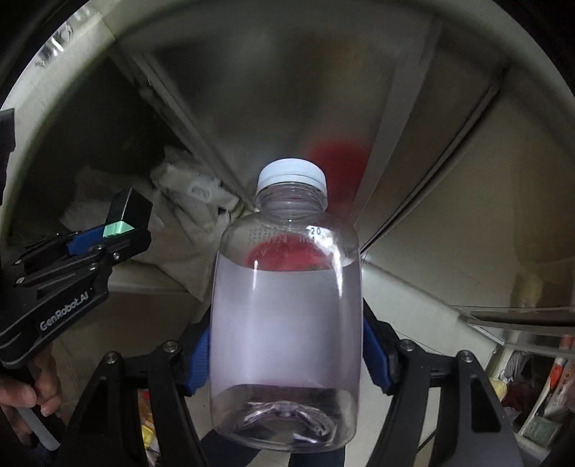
Say the depth of the spot at pixel <228, 385>. Give it in inches. Number only. 2.9
Pick the farther one: the bottle at <285, 316> or the spot at pixel <418, 118>. spot at pixel <418, 118>
Tell me how far into the scene the spot at pixel <252, 233> sits, measured from the camera. Give it in inches. Number only. 3.6
Distance from camera: which is greater, the spot at pixel <225, 377> or the spot at pixel <357, 218>? spot at pixel <357, 218>
Compute the depth of the spot at pixel <367, 224> in camera coordinates. Give it in inches. Number only. 14.1
What's the range from the camera to the spot at pixel <276, 118>, in inches? Number only. 7.9
How much distance lies between the spot at pixel <252, 233> and the bottle at <285, 316>, point to point, in inches? Number only. 1.4
